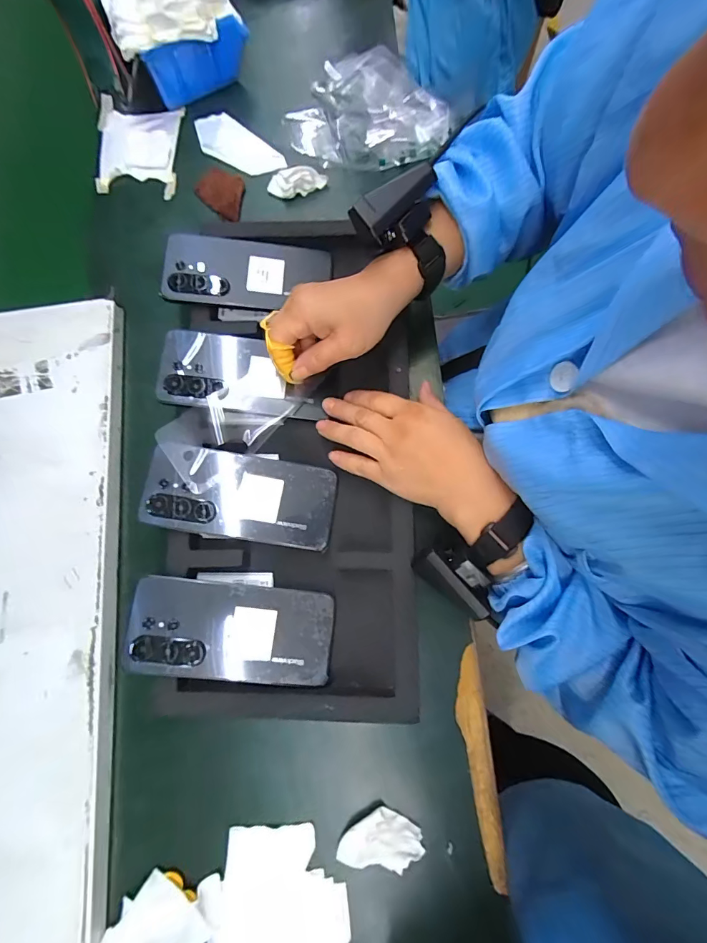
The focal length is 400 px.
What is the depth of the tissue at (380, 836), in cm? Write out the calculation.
Edges: (336, 849), (425, 849)
Actual size parallel to the image plane ≈ 7.2 cm
Size in the image = 425 - 336 = 89 px
Depth = focal length × actual size / size in the image = 400 × 7.2 / 89 = 32.4 cm
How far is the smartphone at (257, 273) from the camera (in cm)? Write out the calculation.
Edges: (163, 260), (330, 278)
Actual size parallel to the image plane ≈ 17.6 cm
Size in the image = √((330 - 163)² + (278 - 260)²) = 168 px
Depth = focal length × actual size / size in the image = 400 × 17.6 / 168 = 41.9 cm
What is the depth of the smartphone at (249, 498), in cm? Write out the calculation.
Edges: (145, 485), (333, 512)
Actual size parallel to the image plane ≈ 17.5 cm
Size in the image = √((333 - 145)² + (512 - 485)²) = 190 px
Depth = focal length × actual size / size in the image = 400 × 17.5 / 190 = 36.8 cm
